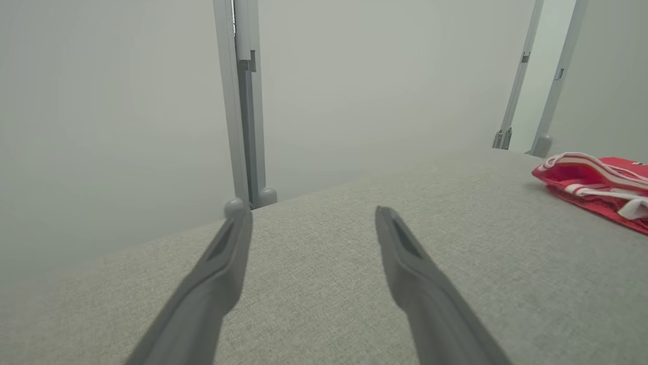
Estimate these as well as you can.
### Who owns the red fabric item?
I can't tell from the photo who owns it.

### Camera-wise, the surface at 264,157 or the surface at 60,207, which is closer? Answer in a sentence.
The surface at 264,157 and the surface at 60,207 differ in depth, and the closer of them is the surface at 60,207.

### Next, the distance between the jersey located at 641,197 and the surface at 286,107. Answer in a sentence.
Between the jersey located at 641,197 and the surface at 286,107, the distance is 515 millimetres.

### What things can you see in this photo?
I can see two gripper fingers, a grey speckled surface, pale panels, metal posts and a red and white piece of fabric.

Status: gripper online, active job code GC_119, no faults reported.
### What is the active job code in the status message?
The active job code is GC_119.

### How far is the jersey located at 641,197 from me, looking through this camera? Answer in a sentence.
Relative to the camera, the jersey located at 641,197 sits at a depth of 275 millimetres.

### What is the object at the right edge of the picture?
It is a folded or bunched piece of red fabric with white stripes, possibly a garment.

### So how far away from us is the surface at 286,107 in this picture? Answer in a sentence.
Along the camera's viewing axis, the surface at 286,107 is 604 millimetres out.

